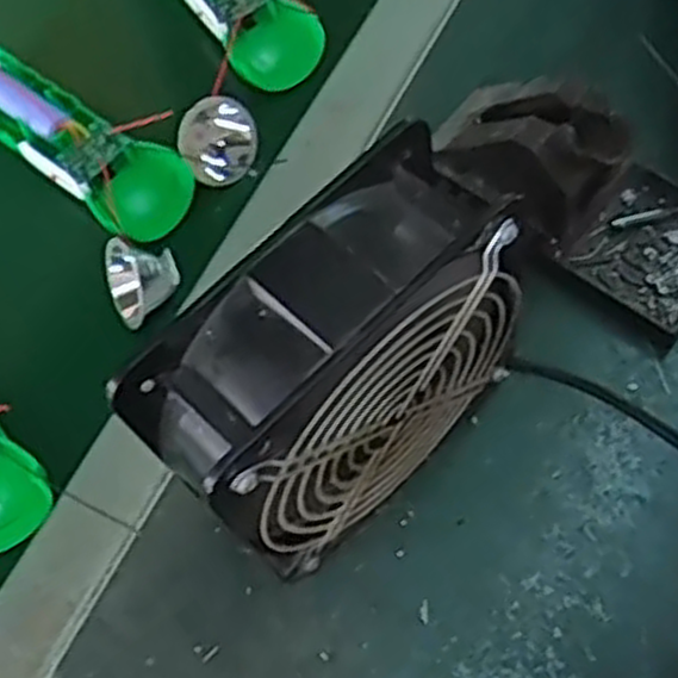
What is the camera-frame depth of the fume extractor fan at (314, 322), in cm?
36.5
